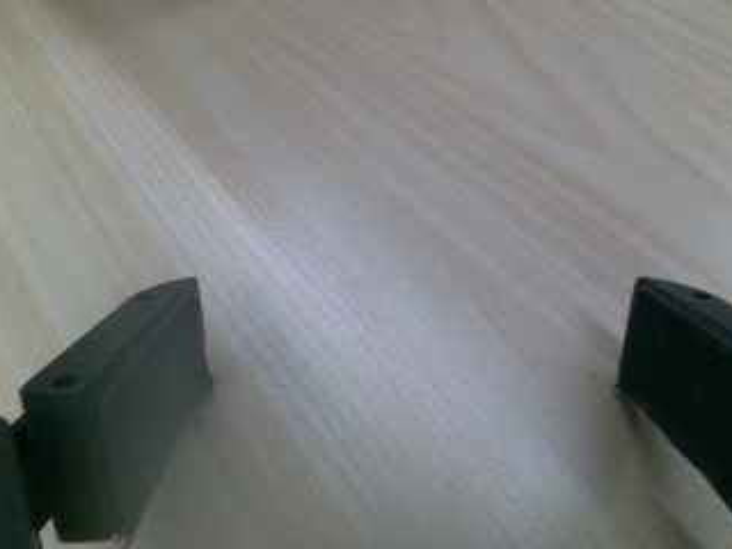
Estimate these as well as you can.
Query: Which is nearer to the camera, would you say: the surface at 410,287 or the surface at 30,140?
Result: the surface at 410,287
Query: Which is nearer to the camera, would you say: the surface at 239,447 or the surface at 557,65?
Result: the surface at 239,447
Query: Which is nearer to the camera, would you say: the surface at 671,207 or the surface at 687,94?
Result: the surface at 671,207
